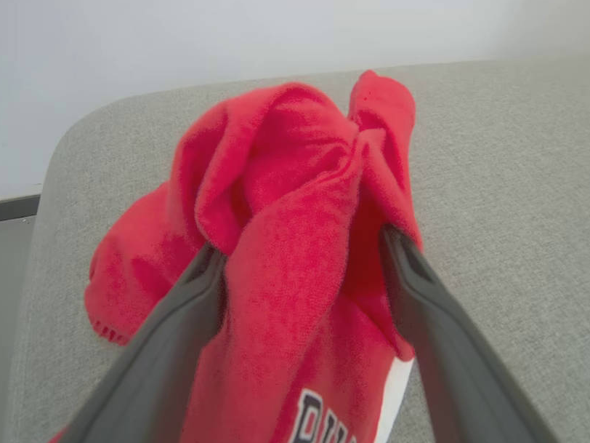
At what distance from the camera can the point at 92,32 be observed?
0.517 meters

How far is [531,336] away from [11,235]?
33.54 inches

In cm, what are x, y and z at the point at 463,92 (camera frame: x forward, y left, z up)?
(33.8, -15.5, 11.8)

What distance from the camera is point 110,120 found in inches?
12.86

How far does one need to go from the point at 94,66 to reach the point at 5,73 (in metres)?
0.123

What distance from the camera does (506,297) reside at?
0.619 ft

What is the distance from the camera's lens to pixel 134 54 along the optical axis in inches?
21.73

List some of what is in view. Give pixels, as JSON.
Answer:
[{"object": "crumpled red garment", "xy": [272, 180]}]

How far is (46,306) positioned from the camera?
19.2cm

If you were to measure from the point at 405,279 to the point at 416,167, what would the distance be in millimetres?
187

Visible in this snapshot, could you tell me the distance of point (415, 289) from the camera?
8.2 cm

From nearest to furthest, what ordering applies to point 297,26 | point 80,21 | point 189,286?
1. point 189,286
2. point 80,21
3. point 297,26

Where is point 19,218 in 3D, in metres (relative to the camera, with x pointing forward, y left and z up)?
(0.688, 0.542, 0.007)

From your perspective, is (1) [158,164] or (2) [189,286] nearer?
(2) [189,286]

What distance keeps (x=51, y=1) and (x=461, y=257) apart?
586mm

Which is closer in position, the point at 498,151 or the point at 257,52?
the point at 498,151

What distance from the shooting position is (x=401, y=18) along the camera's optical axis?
24.12 inches

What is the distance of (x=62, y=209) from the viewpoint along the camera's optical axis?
248 mm
